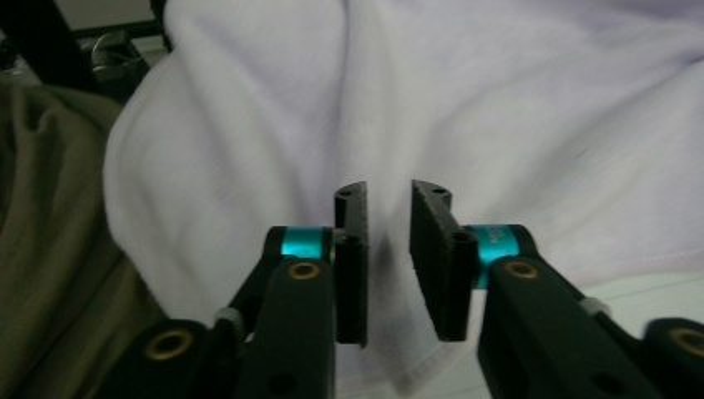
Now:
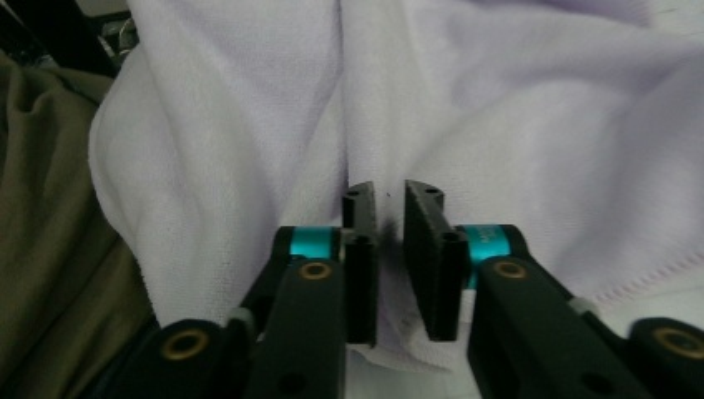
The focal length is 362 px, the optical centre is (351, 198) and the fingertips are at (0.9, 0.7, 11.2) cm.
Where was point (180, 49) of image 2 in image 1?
[220, 71]
